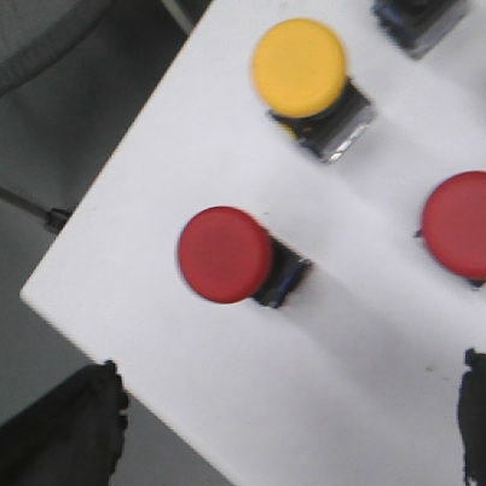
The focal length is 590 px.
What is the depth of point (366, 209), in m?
0.29
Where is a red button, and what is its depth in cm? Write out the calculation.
Position in the image: (225, 248)
Opposite edges: (185, 228), (264, 281)
Size in pixels = √((264 − 185)² + (281 − 228)²) = 95 px
True size ≈ 3.7 cm
Depth = focal length × true size ÷ size in pixels = 590 × 3.7 ÷ 95 = 23.0 cm
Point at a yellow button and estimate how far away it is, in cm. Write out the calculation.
Position in the image: (298, 63)
Opposite edges: (278, 24), (321, 110)
Size in pixels = √((321 − 278)² + (110 − 24)²) = 96 px
True size ≈ 3.7 cm
Depth = focal length × true size ÷ size in pixels = 590 × 3.7 ÷ 96 = 22.7 cm
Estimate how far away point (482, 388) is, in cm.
11.2
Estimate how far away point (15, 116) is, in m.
1.25
